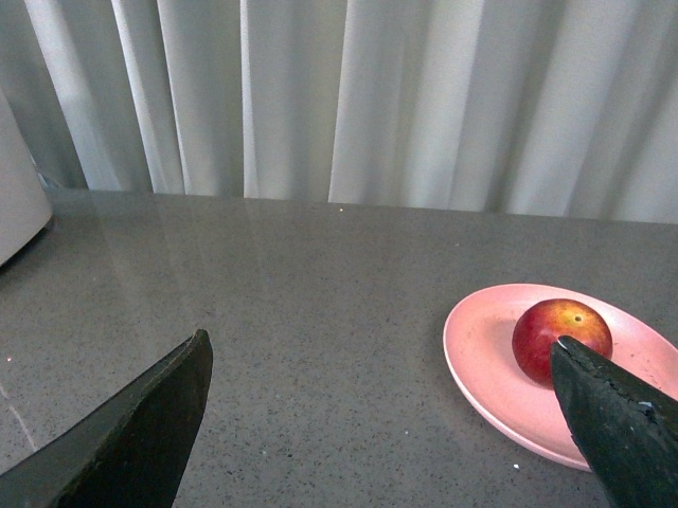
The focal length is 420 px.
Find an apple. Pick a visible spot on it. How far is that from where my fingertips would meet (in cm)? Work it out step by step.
Where the fingertips would meet: pixel (375, 349), depth ≈ 10.2 cm
Apple: pixel (549, 320), depth ≈ 36.6 cm
Forward = object depth - fingertip depth = 36.6 - 10.2 = 26.4 cm
Right of the fingertips ≈ 17.5 cm
Down from the fingertips ≈ 3.1 cm
Total distance = sqrt(forward^2 + right^2 + down^2) = sqrt(26.4^2 + 17.5^2 + 3.1^2) = 31.8 cm
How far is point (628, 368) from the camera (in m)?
0.403
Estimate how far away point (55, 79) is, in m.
0.665
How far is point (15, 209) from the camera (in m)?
0.565
